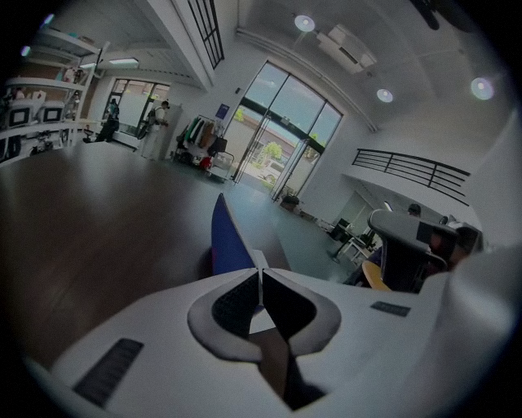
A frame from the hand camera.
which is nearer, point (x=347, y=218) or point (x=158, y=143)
That's point (x=158, y=143).
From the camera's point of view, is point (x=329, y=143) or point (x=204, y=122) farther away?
Point (x=329, y=143) is the more distant one.
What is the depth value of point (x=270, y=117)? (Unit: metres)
3.42 m or so.
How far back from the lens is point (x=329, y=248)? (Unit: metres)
3.11 m.
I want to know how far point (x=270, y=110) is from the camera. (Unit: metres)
Roughly 3.32 m from the viewpoint.
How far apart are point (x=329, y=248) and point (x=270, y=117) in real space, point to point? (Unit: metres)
About 4.34 m apart.
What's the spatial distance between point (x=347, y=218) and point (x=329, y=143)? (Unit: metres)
About 3.64 m apart.
